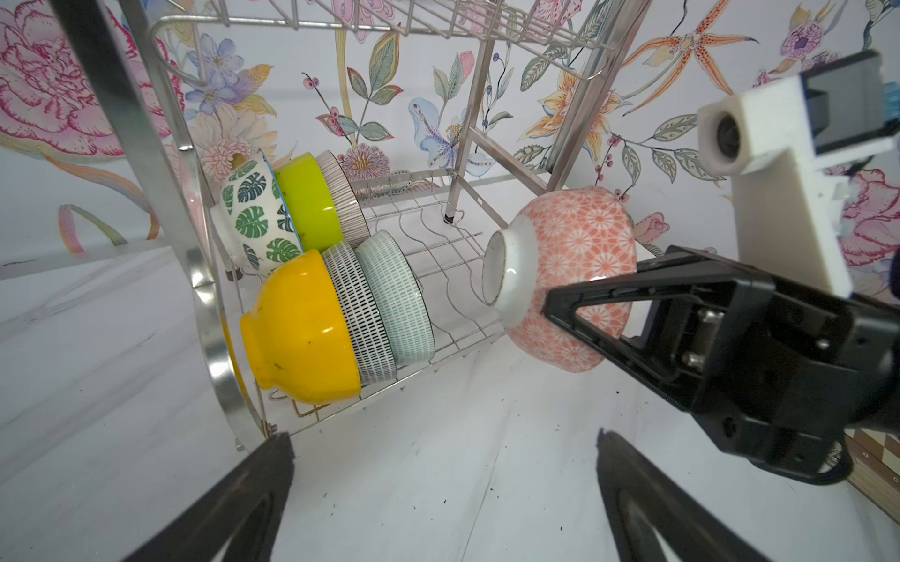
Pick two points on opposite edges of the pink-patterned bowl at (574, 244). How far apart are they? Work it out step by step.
Physical size ≈ 10.0 cm
Opposite edges: (527, 353), (586, 188)
Apparent size = √((586 - 527)² + (353 - 188)²) = 175 px
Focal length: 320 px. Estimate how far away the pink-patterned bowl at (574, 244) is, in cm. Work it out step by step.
Depth = focal length · physical size / apparent size = 320 · 10.0 / 175 = 18.3 cm
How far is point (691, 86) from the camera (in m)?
0.528
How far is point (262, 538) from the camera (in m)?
0.081
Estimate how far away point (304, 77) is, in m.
0.409
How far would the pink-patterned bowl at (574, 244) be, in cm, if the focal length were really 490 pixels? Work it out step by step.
Depth = focal length · physical size / apparent size = 490 · 10.0 / 175 = 28.0 cm
